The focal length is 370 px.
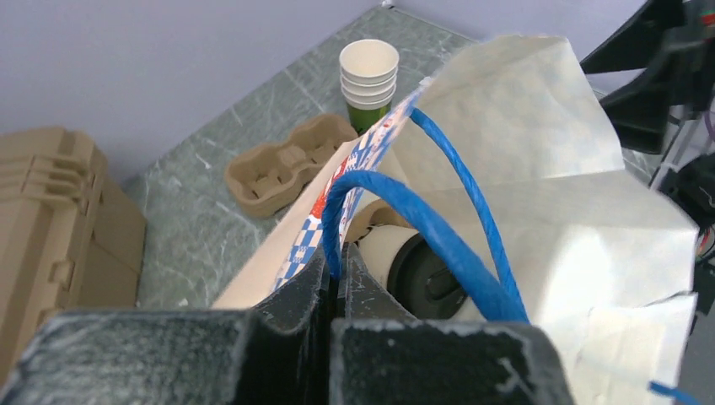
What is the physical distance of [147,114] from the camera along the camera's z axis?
0.625 metres

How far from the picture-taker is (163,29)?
574mm

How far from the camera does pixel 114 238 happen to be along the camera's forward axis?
1.590ft

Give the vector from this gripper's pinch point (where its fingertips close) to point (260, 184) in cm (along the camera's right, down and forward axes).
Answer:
(-14.8, -5.1, 43.8)

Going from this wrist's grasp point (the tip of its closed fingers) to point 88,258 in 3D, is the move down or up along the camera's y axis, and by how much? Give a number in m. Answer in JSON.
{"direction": "down", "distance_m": 0.045}

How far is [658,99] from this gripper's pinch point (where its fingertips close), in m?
0.281

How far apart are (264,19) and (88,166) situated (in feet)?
1.454

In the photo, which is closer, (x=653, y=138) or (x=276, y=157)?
(x=653, y=138)

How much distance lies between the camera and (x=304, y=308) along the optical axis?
0.081 meters

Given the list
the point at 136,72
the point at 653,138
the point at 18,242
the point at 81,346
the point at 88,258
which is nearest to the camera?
the point at 81,346

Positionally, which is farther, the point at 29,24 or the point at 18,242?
the point at 29,24

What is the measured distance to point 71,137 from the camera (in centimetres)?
43.8

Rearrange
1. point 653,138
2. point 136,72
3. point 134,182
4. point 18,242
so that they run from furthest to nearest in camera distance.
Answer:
point 134,182, point 136,72, point 18,242, point 653,138

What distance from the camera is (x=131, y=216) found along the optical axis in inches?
21.42

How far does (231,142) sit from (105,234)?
0.285 m

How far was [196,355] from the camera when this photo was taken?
0.032 meters

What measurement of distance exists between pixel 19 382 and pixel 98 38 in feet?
2.108

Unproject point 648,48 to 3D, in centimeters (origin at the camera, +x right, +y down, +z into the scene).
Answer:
(27.4, -14.7, 33.8)

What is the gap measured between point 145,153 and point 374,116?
42.0cm

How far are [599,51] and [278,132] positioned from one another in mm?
514

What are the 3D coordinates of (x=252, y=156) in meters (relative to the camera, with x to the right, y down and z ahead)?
(-0.163, -0.076, 0.570)

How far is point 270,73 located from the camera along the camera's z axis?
2.573 ft

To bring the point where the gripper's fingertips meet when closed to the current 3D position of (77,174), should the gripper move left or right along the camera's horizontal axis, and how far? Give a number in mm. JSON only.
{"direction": "left", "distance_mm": 309}

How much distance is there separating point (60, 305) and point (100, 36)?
1.272 ft

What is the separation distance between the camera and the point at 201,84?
26.52 inches

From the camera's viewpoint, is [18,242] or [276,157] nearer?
[18,242]

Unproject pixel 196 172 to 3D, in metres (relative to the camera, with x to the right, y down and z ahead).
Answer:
(-0.287, -0.058, 0.652)
